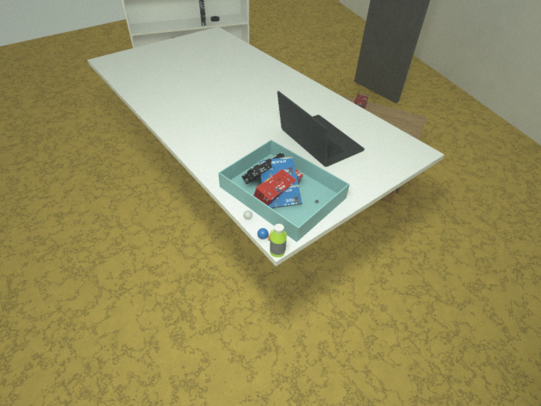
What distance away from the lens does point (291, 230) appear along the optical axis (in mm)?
1241

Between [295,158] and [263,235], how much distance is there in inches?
16.10

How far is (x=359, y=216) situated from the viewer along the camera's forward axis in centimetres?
240.6

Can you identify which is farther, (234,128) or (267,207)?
(234,128)

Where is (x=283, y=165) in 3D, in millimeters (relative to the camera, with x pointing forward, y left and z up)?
(1406, -49, 147)

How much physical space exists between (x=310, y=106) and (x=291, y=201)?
0.73 metres

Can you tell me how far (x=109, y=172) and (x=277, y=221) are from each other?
6.077 feet

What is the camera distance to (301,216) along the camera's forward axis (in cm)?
134.0

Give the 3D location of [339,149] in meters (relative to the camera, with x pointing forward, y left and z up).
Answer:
(1.610, -0.307, 0.237)

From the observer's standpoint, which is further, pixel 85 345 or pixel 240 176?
pixel 85 345

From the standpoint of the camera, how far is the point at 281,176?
4.525 ft

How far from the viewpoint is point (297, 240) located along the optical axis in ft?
4.11

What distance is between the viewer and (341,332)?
1.85 m

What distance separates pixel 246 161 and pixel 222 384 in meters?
1.02

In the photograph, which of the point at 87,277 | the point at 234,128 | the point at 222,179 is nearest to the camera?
the point at 222,179

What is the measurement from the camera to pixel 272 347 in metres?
1.78

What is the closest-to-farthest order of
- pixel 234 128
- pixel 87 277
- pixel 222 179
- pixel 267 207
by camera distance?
pixel 267 207 → pixel 222 179 → pixel 234 128 → pixel 87 277

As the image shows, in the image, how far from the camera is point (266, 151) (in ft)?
5.11

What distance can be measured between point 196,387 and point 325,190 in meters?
1.06

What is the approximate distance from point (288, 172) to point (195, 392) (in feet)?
3.53

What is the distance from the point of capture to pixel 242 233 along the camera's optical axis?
227.4cm

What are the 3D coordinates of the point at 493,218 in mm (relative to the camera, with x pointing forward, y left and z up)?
(2425, -1464, -98)

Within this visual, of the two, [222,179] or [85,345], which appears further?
[85,345]
